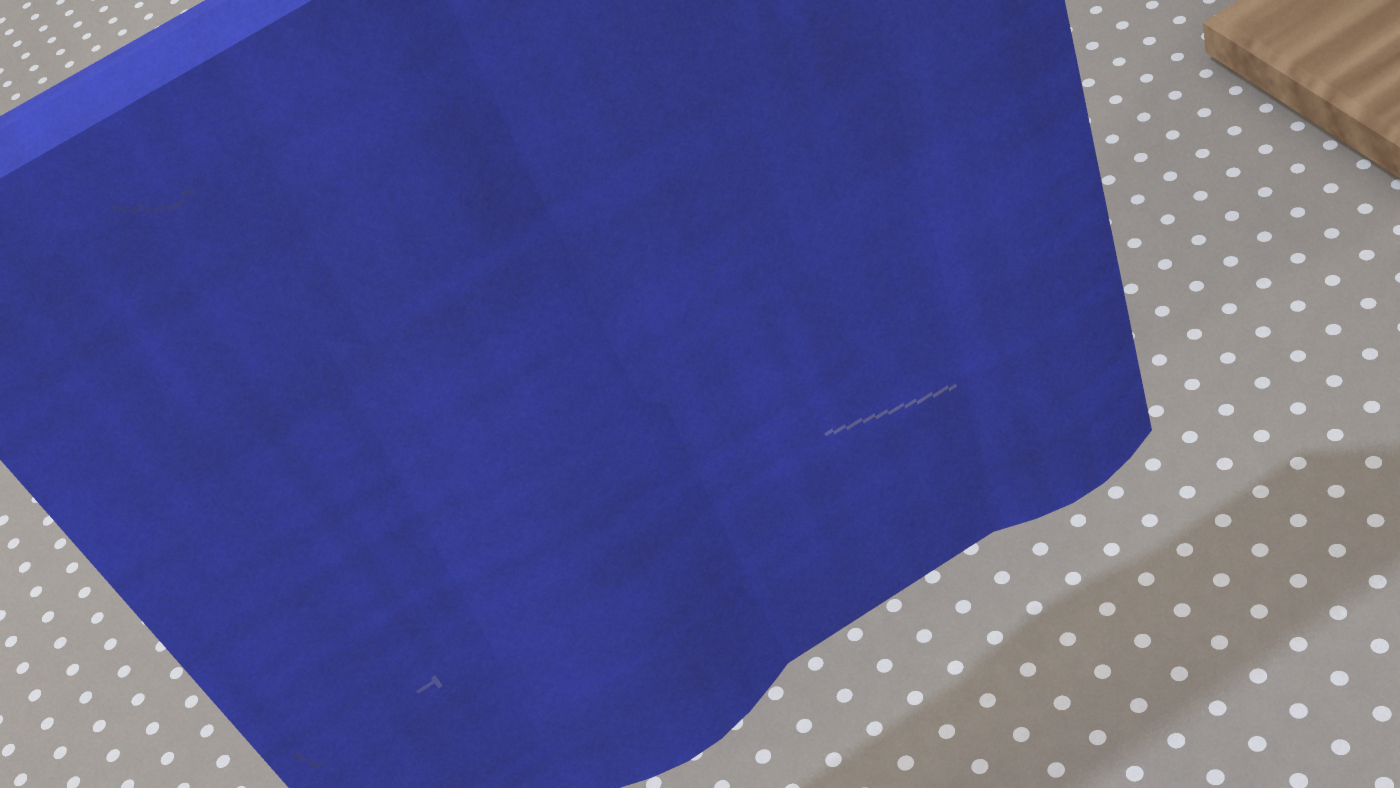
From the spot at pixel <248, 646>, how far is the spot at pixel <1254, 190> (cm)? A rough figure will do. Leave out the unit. 22
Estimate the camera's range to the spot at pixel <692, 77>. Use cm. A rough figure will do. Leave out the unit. 21
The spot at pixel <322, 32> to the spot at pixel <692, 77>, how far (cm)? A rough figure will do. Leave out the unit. 4
